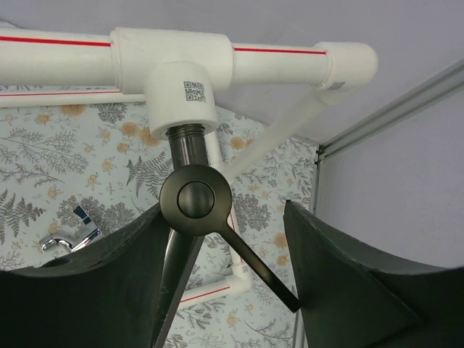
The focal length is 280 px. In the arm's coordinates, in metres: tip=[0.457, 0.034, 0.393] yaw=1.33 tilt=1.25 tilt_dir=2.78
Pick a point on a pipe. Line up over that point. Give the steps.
Pipe: pixel (42, 58)
Going straight down, the gripper lands at: (152, 256)
Offset right in the picture ≈ -0.091 m
Offset up in the picture ≈ 0.058 m
Picture right, in the arm's axes = (cos(yaw), sin(yaw)) = (cos(1.33), sin(1.33)) = (0.238, 0.971)
Picture up, in the arm's axes = (-sin(yaw), cos(yaw)) = (-0.971, 0.238)
Move = offset right × picture right + offset up × picture up = -0.091 × (0.238, 0.971) + 0.058 × (-0.971, 0.238) = (-0.078, -0.075) m
New position = tip + move = (0.457, 0.034) + (-0.078, -0.075) = (0.379, -0.041) m
Distance to move = √((-0.078)² + (-0.075)²) = 0.108 m
Lined up already (within 0.02 m)? 0.108 ≥ 0.02, so no
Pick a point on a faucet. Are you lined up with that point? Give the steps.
Faucet: pixel (92, 233)
Going straight down, the gripper lands at: (152, 256)
Offset right in the picture ≈ -0.097 m
Offset up in the picture ≈ 0.032 m
Picture right, in the arm's axes = (cos(yaw), sin(yaw)) = (cos(1.33), sin(1.33)) = (0.238, 0.971)
Picture up, in the arm's axes = (-sin(yaw), cos(yaw)) = (-0.971, 0.238)
Move = offset right × picture right + offset up × picture up = -0.097 × (0.238, 0.971) + 0.032 × (-0.971, 0.238) = (-0.054, -0.087) m
New position = tip + move = (0.457, 0.034) + (-0.054, -0.087) = (0.403, -0.053) m
Distance to move = √((-0.054)² + (-0.087)²) = 0.102 m
Lined up (within 0.02 m)? 0.102 ≥ 0.02, so no
